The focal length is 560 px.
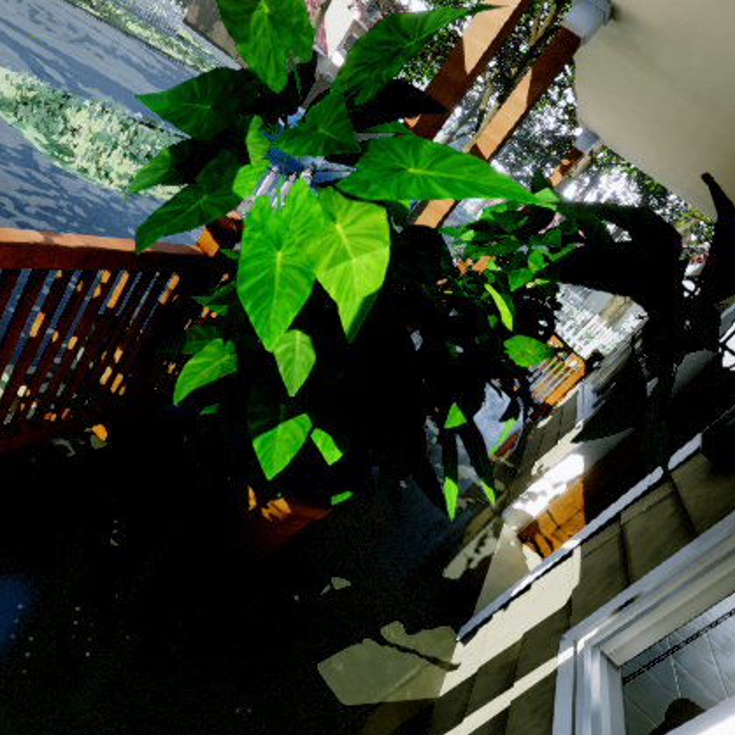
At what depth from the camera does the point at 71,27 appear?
1166 centimetres

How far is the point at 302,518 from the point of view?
83.3 inches

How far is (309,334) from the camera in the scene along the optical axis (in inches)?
58.9

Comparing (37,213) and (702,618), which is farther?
(702,618)

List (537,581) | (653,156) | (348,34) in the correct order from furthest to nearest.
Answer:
(348,34) > (653,156) > (537,581)

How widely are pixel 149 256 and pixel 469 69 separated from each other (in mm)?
1697

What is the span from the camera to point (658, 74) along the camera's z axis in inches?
151

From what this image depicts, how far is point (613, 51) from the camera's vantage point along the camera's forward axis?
13.1 ft

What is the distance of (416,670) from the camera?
2386 mm

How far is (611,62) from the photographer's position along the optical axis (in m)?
4.19

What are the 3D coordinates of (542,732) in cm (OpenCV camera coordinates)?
(47, 100, 156)

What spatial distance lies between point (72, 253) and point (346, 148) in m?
0.77

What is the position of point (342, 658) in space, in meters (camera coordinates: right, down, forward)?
(-0.11, 1.15, 2.17)

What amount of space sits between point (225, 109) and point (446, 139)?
47902mm

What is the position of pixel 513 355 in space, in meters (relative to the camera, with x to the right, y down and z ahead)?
(0.44, -0.03, 1.82)

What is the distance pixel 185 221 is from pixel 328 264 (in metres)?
0.35

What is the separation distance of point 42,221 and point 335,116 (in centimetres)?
412

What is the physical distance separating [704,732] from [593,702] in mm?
404

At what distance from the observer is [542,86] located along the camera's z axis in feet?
11.7

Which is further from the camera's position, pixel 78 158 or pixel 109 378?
pixel 78 158

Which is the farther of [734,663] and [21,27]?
[21,27]

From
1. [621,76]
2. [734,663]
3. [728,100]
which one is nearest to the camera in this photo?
[728,100]

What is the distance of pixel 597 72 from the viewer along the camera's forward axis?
4586 millimetres
